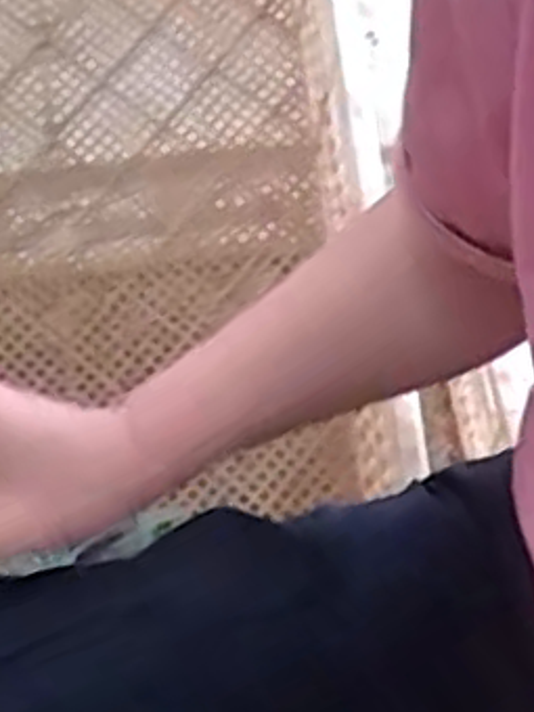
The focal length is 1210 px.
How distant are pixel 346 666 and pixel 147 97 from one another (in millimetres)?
609

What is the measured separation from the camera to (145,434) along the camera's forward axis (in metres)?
0.516

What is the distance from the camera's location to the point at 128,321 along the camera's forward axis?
36.47 inches

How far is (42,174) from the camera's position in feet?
3.213

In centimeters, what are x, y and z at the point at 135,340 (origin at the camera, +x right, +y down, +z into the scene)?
(-10.1, -1.2, 92.3)

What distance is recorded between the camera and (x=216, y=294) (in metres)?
0.952

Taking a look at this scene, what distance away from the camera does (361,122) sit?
2.668ft

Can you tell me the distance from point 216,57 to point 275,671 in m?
0.632

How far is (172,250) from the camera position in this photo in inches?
37.90

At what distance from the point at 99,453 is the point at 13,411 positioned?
40 millimetres

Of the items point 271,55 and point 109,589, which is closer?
point 109,589

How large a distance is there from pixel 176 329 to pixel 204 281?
0.047m

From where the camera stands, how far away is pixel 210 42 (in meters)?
1.013

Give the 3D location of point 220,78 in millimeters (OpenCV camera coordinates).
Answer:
(-39, -228, 1003)

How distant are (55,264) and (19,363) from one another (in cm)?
8.7

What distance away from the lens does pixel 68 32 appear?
3.307 feet

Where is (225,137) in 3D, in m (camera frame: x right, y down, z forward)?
(-0.035, -0.178, 0.991)

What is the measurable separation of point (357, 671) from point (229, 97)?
0.600 meters

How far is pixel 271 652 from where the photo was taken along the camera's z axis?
0.503m

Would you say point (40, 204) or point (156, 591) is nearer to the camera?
point (156, 591)
